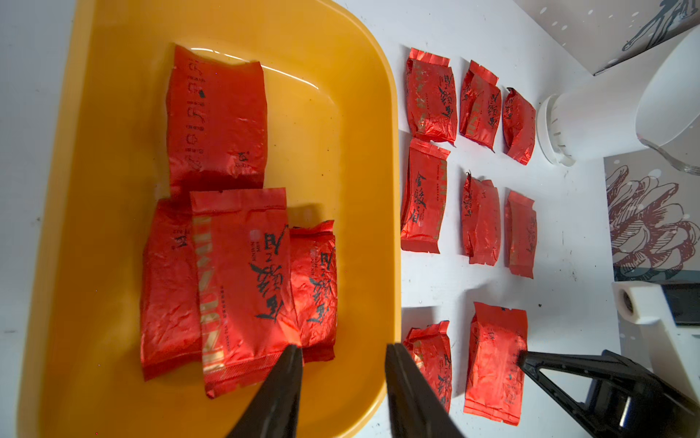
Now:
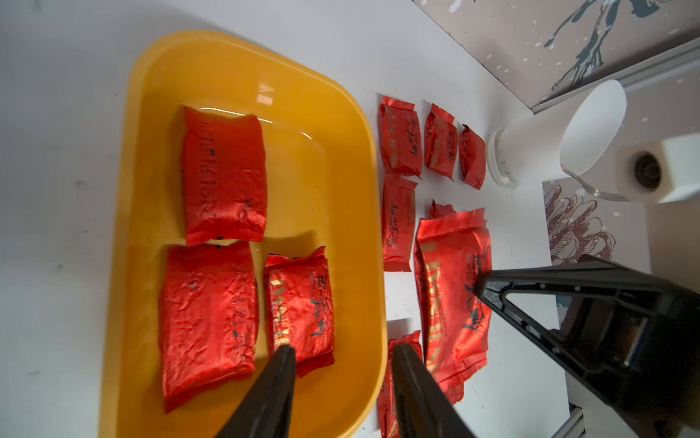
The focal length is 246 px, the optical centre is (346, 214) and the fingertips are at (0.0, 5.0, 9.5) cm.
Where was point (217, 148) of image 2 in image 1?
[207, 89]
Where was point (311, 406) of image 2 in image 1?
[305, 398]
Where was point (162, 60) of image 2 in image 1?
out of view
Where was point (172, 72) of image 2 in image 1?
out of view
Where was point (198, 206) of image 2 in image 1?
[183, 153]
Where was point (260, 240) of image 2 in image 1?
[256, 200]
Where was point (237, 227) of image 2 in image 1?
[228, 183]
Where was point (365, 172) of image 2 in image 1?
[385, 133]
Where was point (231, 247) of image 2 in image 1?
[223, 205]
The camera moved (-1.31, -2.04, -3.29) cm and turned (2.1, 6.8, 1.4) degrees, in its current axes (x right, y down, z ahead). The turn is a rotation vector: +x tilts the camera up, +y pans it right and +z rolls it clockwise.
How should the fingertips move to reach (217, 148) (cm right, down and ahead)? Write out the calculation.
In image 1: (207, 89)
Lens distortion: small
With the camera's turn undone = (207, 89) rotated by (-2.1, -6.8, -1.4) degrees = (165, 95)
Parallax in y = 95 - 148 = -53 px
Pixels from centre = 95 - 214 = -119 px
Depth = (focal length * move down - pixels from centre * move ahead) / parallax = (246 * (-2.04) - (-119) * (-3.29)) / (-53) = (-501.84 - 391.51) / (-53) = -893.35 / (-53) = 16.9 cm
Right of the camera ≈ -8.9 cm
Down from the camera ≈ -4.3 cm
Offset = (right, down, depth) - fingertips = (-8.9, -4.3, 16.9) - (0.0, 5.0, 9.5) = (-8.9, -9.3, 7.4) cm
Between the fingers? no
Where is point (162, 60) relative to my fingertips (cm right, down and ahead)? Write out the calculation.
In image 1: out of view, so can't triangulate
Estimated depth ≈ 13.4 cm
Right of the camera ≈ -10.1 cm
Down from the camera ≈ -7.9 cm
Offset = (right, down, depth) - fingertips = (-10.1, -7.9, 13.4) - (0.0, 5.0, 9.5) = (-10.1, -12.9, 3.9) cm
Between the fingers? no
